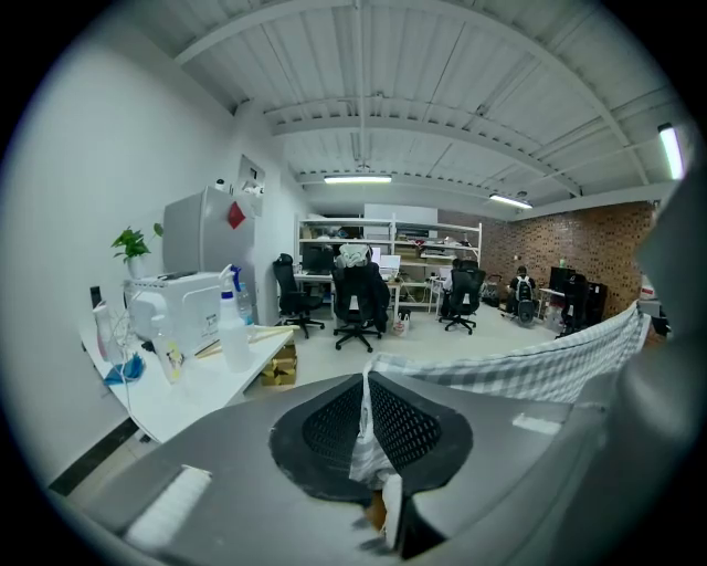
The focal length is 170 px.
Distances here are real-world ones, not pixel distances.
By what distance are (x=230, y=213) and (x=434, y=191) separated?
155.88 inches

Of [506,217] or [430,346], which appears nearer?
[430,346]

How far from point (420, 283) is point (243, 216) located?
306.4cm

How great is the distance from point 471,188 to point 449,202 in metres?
0.605

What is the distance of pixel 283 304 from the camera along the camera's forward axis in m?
2.061

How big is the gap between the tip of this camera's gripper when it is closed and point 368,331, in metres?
2.117

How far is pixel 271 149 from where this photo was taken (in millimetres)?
1624

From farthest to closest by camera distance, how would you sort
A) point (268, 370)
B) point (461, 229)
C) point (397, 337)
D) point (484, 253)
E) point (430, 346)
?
point (484, 253)
point (461, 229)
point (397, 337)
point (430, 346)
point (268, 370)

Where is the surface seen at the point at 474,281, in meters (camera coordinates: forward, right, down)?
(2.148, 1.724, -0.083)

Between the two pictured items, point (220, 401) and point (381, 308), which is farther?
point (381, 308)

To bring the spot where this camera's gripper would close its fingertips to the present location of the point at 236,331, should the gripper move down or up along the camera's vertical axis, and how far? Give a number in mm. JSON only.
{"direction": "down", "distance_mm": 64}

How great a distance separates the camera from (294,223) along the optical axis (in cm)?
312.1

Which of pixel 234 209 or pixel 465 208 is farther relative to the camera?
pixel 465 208

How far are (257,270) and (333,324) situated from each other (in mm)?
1363

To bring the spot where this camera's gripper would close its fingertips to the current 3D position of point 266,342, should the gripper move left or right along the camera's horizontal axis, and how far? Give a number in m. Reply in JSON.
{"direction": "left", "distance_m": 0.348}

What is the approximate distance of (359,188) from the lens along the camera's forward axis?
11.183ft

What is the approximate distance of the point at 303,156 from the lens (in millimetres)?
2378

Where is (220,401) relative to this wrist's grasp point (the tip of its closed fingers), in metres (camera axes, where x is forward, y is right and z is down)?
(0.155, -0.318, 0.207)

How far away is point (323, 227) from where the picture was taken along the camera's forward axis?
374.0cm

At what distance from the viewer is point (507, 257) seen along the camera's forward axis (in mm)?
3708

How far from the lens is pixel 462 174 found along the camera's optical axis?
99.59 inches

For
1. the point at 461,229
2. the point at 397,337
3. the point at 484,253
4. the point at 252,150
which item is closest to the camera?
the point at 252,150

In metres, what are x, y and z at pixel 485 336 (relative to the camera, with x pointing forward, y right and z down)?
(2.133, 1.978, 0.769)

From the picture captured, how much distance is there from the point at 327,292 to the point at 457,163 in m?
3.446

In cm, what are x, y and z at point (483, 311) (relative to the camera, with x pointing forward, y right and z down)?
(331.4, 294.2, 56.8)

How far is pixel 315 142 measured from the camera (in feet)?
6.595

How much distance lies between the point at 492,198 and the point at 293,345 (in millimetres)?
4036
